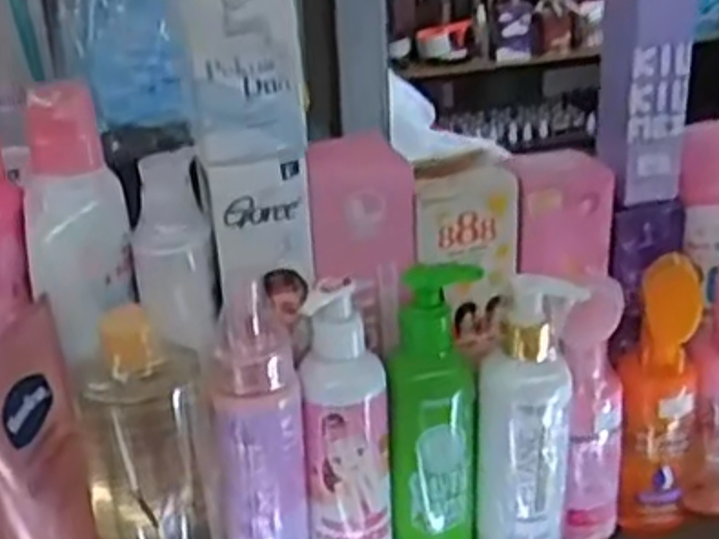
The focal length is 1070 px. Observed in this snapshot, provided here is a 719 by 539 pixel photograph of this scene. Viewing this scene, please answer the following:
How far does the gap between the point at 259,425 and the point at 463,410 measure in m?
0.11

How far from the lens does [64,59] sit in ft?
2.73

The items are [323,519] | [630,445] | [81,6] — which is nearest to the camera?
[323,519]

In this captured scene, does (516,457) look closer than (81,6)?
Yes

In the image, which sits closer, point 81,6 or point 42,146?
point 42,146

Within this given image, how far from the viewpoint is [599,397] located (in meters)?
0.60

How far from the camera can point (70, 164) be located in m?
0.53

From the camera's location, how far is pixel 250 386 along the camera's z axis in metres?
0.53

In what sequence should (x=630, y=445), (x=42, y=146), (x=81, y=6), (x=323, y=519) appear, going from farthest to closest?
(x=81, y=6)
(x=630, y=445)
(x=323, y=519)
(x=42, y=146)

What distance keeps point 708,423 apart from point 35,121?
423 millimetres

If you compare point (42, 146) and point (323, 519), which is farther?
point (323, 519)

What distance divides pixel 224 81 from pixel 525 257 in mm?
203

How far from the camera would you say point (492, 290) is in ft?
2.01

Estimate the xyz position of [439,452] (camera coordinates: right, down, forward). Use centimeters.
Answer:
(4.3, 10.0, 58.1)

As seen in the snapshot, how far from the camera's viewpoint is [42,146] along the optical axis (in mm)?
524

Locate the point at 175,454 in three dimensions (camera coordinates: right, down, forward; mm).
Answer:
(-89, 90, 516)

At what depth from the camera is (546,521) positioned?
23.33 inches

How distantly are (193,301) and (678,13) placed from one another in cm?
30.9

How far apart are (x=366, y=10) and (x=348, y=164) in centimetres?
43.3

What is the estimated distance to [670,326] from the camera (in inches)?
23.88

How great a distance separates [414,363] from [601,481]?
0.500 feet

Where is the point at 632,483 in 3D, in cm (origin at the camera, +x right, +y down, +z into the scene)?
(16.3, 12.8, 64.0)

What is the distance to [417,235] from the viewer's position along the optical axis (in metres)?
0.59
